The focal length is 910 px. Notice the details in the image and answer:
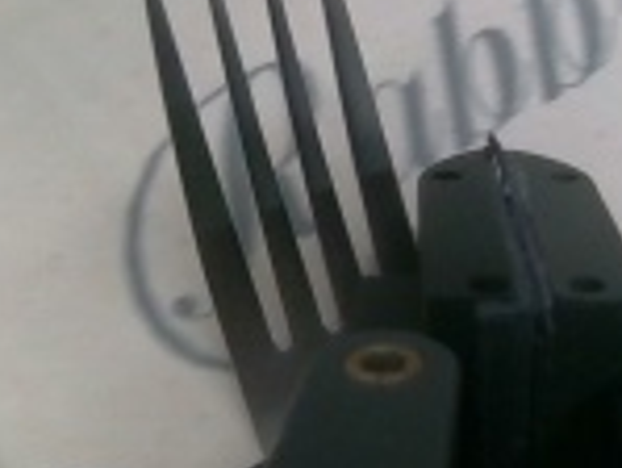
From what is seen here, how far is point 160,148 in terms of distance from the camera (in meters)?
0.109

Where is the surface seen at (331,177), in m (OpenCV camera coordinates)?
(0.003, -0.007, 0.109)

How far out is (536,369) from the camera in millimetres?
81

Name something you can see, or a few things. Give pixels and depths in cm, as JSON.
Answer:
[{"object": "dark fork", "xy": [260, 165], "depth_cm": 10.8}]

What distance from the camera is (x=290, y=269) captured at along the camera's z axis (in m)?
0.107

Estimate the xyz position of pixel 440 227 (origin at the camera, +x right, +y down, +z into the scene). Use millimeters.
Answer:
(13, -1, 92)

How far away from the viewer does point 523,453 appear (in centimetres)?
8.3

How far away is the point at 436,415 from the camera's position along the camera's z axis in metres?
0.071

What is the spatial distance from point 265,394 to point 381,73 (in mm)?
41

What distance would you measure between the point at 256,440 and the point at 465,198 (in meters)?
0.036

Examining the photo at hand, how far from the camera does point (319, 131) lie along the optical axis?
11.1 centimetres

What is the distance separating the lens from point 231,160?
0.109m

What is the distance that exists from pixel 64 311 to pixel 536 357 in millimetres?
53

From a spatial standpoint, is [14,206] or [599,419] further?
[14,206]

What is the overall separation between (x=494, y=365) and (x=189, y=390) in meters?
0.038

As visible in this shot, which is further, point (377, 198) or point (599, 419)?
point (377, 198)

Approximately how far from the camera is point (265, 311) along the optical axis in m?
0.106
